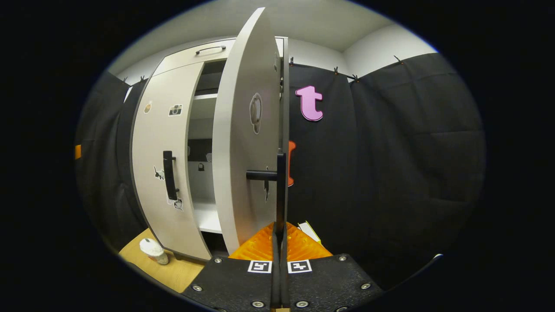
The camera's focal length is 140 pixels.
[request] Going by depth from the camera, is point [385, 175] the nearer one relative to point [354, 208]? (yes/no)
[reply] yes
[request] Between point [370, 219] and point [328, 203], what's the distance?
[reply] 31.8 centimeters
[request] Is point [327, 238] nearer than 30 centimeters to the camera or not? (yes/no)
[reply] no
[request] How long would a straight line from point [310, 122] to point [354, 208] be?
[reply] 65.1 centimeters
